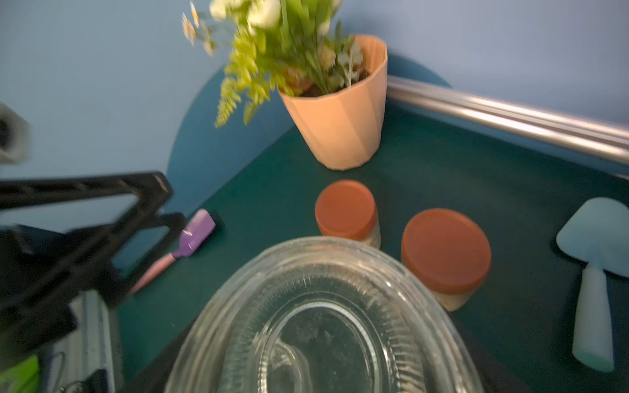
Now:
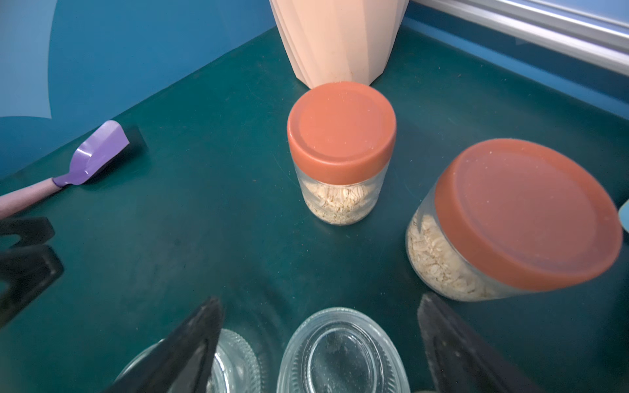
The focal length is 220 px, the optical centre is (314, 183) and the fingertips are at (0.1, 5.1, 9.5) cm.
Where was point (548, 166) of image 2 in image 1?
[456, 224]
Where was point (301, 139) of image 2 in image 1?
[322, 220]
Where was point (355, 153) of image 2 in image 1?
[353, 226]
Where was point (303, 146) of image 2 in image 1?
[324, 225]
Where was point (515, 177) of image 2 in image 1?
[438, 233]
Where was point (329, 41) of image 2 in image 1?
[335, 145]
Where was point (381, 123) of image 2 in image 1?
[365, 206]
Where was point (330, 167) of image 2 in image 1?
[341, 235]
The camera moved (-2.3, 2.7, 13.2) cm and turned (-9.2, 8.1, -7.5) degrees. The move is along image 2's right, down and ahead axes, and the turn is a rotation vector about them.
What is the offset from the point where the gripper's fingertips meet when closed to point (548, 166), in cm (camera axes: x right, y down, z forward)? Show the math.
Same point in image 1: (456, 224)
Lens distortion: small
With the camera's turn undone = (456, 224) rotated by (9.2, -8.1, 7.5) degrees = (409, 201)
Disparity in x = 409 - 548 = -139 px
Pixels from centre = 409 - 314 = 95 px
Depth = (focal length × move right - pixels from centre × move ahead) / disparity = (220 × (-2.3) - 95 × 13.2) / (-139) = (-506 - 1254) / (-139) = -1760 / (-139) = 12.7 cm
Right of the camera = (x - centre x) × depth / focal length = (548 - 314) × 12.7 / 220 = 13.5 cm
Down from the camera = (y - centre y) × depth / focal length = (166 - 183) × 12.7 / 220 = -1.0 cm
Offset = (right, down, depth) - fingertips = (13.5, -1.0, 12.7) - (0.1, 5.1, 9.5) = (13.4, -6.1, 3.2) cm
Between the fingers? no
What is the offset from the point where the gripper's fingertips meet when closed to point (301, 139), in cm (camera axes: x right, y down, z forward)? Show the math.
Same point in image 1: (322, 220)
Lens distortion: small, but non-square pixels can throw off triangulation
Estimated depth ≈ 15.6 cm
Right of the camera ≈ -1.0 cm
Down from the camera ≈ -2.9 cm
Offset = (right, down, depth) - fingertips = (-1.0, -2.9, 15.6) - (0.1, 5.1, 9.5) = (-1.1, -8.0, 6.1) cm
Between the fingers? no
